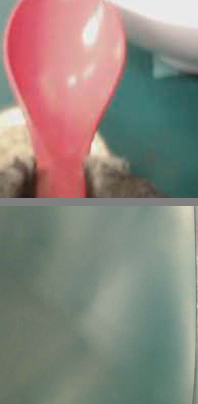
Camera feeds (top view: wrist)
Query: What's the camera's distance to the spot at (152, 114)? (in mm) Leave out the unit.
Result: 297
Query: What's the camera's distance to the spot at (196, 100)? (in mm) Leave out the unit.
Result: 302
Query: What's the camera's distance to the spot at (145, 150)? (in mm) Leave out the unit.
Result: 284
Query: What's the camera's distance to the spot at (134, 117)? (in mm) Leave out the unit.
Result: 296
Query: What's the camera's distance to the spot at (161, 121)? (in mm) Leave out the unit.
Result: 295
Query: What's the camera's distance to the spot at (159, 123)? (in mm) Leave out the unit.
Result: 294
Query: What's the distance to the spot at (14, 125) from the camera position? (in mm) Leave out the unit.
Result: 265
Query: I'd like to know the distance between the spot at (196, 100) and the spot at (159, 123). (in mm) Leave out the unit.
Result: 21
